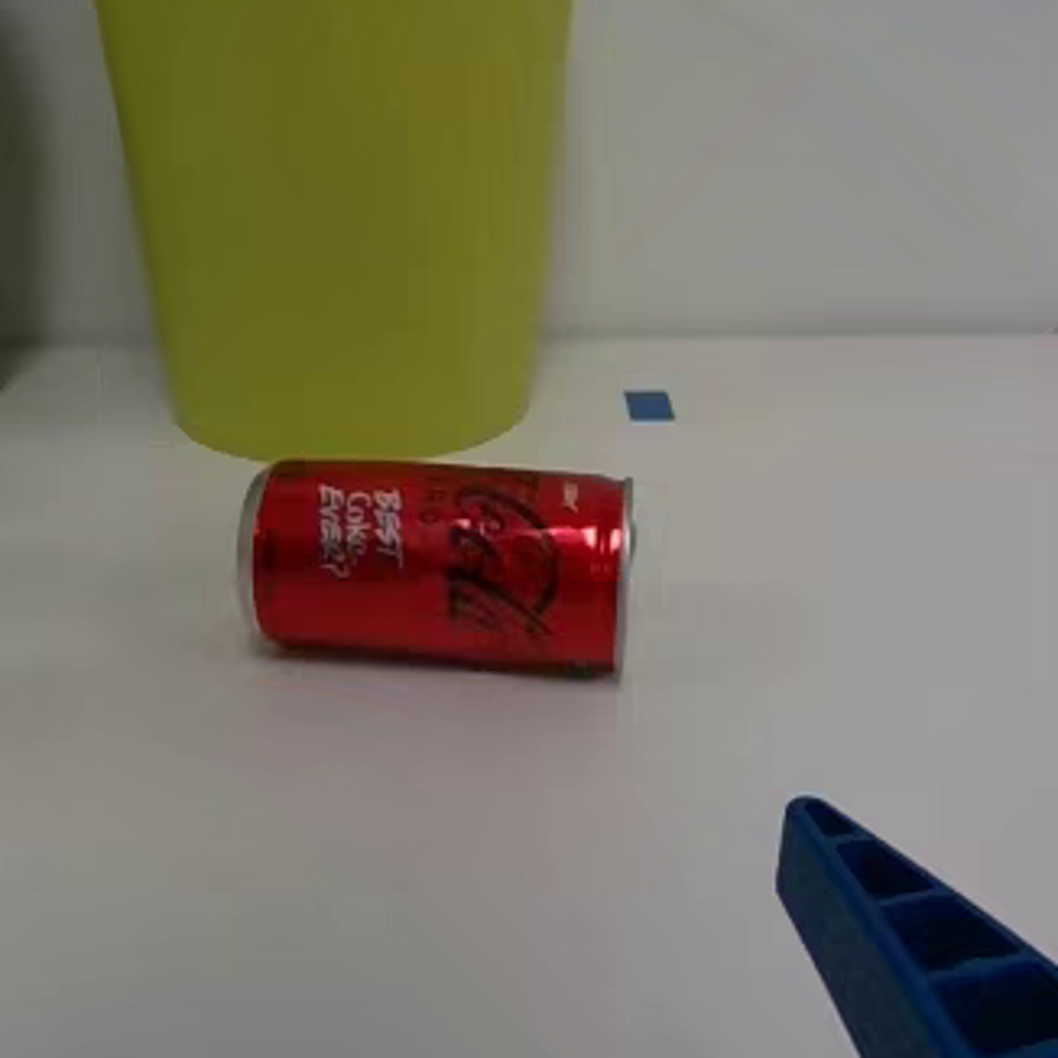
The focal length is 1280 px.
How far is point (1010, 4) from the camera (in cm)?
58.2
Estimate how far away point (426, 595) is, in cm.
33.7
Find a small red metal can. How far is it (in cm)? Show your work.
Location: (442, 569)
Endpoints: (251, 553), (624, 578)
Size in the image = √((624 - 251)² + (578 - 553)²) = 374 px
Actual size ≈ 9.9 cm
Depth = focal length · actual size / size in the image = 1280 · 9.9 / 374 = 33.9 cm
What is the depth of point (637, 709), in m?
0.335
